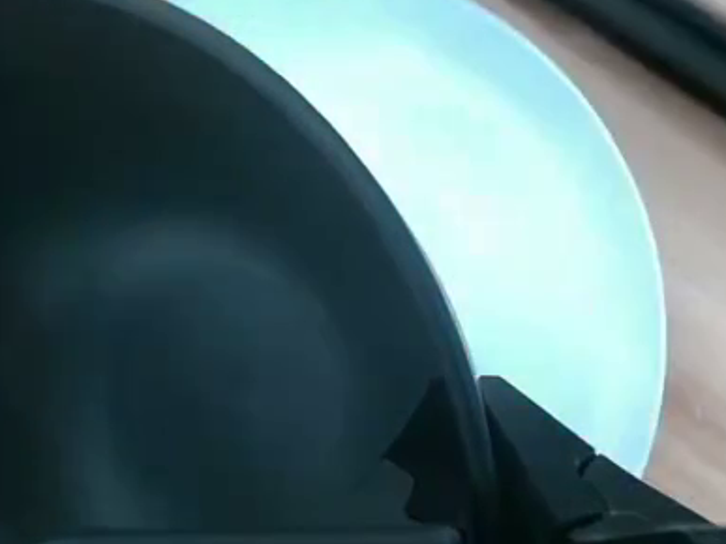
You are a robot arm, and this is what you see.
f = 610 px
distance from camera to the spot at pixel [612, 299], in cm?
Approximately 19.9 centimetres.
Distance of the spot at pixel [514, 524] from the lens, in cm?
I'd say 7.4 centimetres.
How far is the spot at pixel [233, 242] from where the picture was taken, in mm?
I'd say 141 millimetres.
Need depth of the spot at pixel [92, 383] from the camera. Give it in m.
Approximately 0.151 metres.
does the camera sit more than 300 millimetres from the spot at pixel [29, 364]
No.
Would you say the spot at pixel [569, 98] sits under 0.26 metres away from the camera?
Yes.
